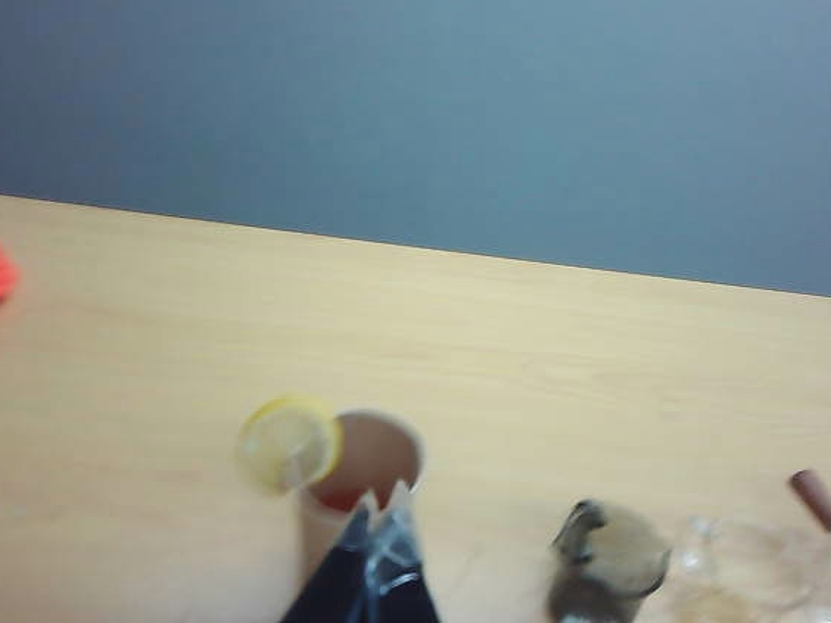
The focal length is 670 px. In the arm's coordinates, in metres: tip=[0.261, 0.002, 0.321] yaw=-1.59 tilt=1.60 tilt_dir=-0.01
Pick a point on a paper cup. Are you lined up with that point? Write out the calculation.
Paper cup: pixel (351, 482)
Where the gripper would land if it went straight down: below the image
Gap right in the image ≈ -0.028 m
Gap up in the image ≈ 0.232 m
Image right, in the arm's axes = (cos(yaw), sin(yaw)) = (cos(-1.59), sin(-1.59)) = (-0.019, -1.000)
Image up, in the arm's axes = (-sin(yaw), cos(yaw)) = (1.000, -0.019)
Move = gap right × image right + gap up × image up = -0.028 × (-0.019, -1.000) + 0.232 × (1.000, -0.019) = (0.233, 0.024) m
Target = tip + move = (0.261, 0.002) + (0.233, 0.024) = (0.494, 0.026) m
Distance to move = √(0.233² + 0.024²) = 0.234 m
Lined up (within 0.02 m)? 0.234 ≥ 0.02, so no
